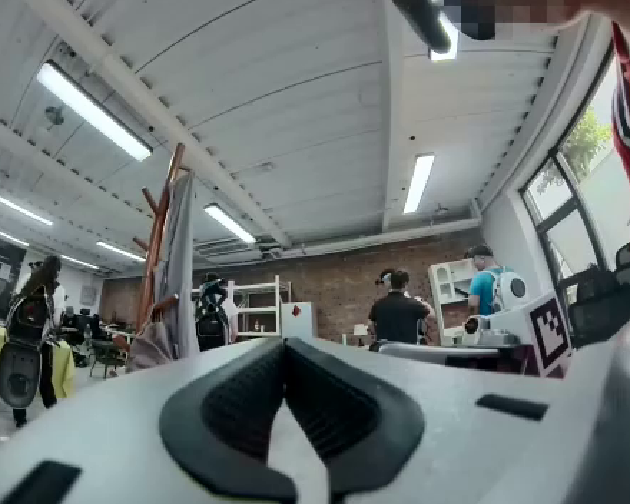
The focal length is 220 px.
### The surface at (308, 145) closer than the surface at (428, 206)? Answer yes or no.
yes

### The surface at (239, 59) closer than the surface at (245, 309)? Answer yes or no.
yes

### The surface at (231, 93) closer than the surface at (331, 221)? Answer yes or no.
yes

### How far off is the surface at (103, 162) from the surface at (239, 59)?
I get 7.0 feet.

### Need depth of the surface at (103, 162) from the camera.
It's roughly 5.8 feet from the lens.

### distance from the surface at (231, 93) to the surface at (245, 309)?
The distance is about 11.4 feet.

### What's the distance between the surface at (331, 221) and the surface at (308, 145)?
Close to 6.1 feet.

